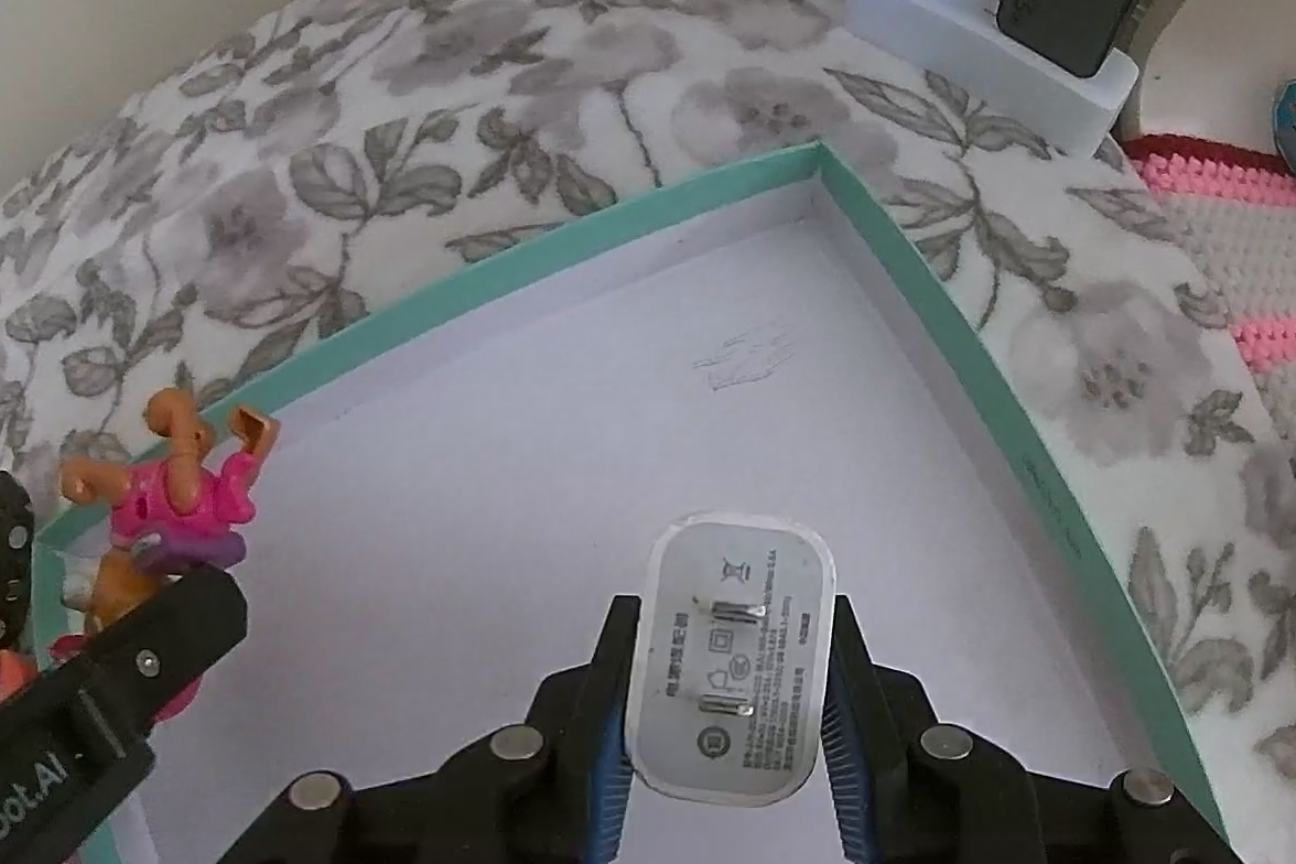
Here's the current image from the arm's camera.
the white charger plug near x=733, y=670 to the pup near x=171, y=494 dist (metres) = 0.117
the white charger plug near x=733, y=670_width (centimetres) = 2.7
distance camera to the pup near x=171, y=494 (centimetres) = 10.4
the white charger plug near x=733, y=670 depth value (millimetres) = 90
